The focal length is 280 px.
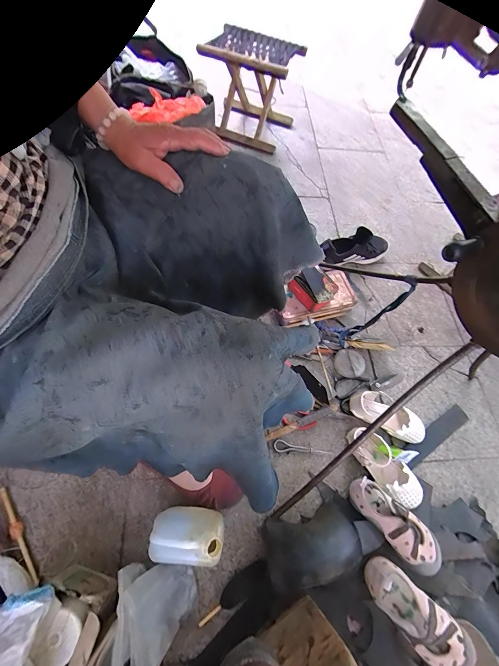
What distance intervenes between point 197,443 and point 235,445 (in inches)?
1.77

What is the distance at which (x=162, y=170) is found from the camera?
0.365m

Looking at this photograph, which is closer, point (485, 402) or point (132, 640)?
point (132, 640)

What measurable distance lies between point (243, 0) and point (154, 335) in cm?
161.3

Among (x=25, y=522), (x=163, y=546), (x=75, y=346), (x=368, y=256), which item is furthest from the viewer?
(x=368, y=256)

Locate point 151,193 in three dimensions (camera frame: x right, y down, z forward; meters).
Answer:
(-0.129, -0.184, 0.374)

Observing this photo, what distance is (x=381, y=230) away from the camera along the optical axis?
1.190 meters

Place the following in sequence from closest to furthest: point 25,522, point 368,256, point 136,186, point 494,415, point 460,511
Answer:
point 136,186 → point 25,522 → point 460,511 → point 494,415 → point 368,256

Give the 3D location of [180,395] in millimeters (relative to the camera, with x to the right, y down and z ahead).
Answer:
(-65, 60, 269)

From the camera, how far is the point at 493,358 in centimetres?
80.4

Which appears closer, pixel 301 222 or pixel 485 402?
pixel 301 222

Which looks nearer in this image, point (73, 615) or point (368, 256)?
point (73, 615)

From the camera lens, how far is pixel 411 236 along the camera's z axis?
3.887 feet

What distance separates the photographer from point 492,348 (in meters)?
0.359

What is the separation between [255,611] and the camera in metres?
0.504

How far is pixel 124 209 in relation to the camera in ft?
1.233

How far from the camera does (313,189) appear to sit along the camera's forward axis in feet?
4.168

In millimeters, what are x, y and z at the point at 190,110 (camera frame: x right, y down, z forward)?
(-175, -657, 836)

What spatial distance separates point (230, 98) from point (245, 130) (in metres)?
0.168

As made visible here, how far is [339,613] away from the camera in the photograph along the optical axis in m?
0.519

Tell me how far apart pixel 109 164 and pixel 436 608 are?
33.46 inches

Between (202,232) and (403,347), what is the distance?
68.9cm

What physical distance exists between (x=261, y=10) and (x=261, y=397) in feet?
5.230
